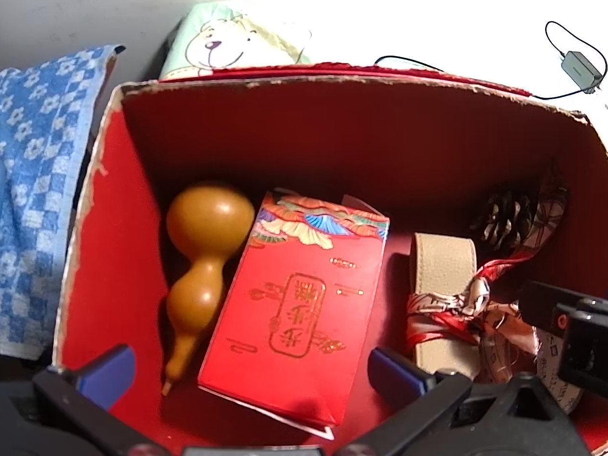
Looking at the picture, what's the actual width of the red box at x=284, y=353?
I'd put it at 7.8 centimeters.

Which is nearer to the camera, would you say: the pine cone or the red box at x=284, y=353?
I'd say the red box.

Estimate depth: the orange gourd-shaped toy.
Roughly 21.0 centimeters from the viewpoint.

